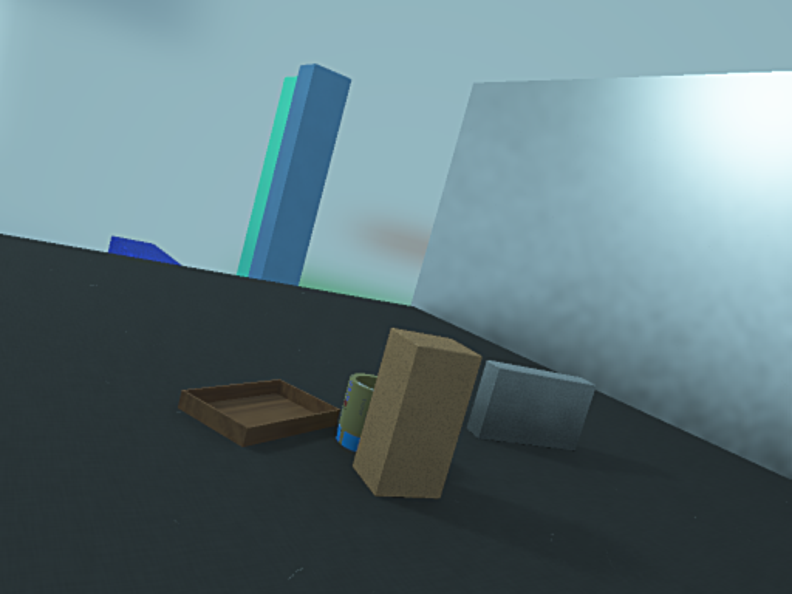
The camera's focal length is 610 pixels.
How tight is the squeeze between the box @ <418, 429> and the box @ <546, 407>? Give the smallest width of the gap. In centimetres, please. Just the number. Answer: 14.3
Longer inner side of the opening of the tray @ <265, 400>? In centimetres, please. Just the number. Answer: 11.1
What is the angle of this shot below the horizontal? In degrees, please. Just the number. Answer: 7
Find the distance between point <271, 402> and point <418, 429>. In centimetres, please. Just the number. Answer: 17.7
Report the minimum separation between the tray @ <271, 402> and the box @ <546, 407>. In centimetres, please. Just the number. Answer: 15.7
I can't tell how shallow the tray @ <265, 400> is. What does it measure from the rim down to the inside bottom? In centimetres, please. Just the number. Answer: 1.4
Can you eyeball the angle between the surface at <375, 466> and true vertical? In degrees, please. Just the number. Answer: 1
